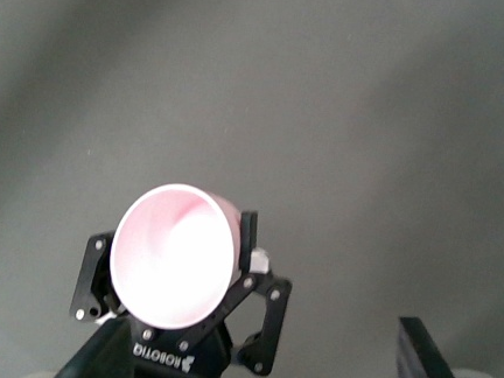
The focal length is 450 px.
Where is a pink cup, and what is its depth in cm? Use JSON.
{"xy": [177, 239], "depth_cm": 29.8}
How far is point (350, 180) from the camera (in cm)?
62.0
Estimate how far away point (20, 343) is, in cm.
78.3
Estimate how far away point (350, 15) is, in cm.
56.2
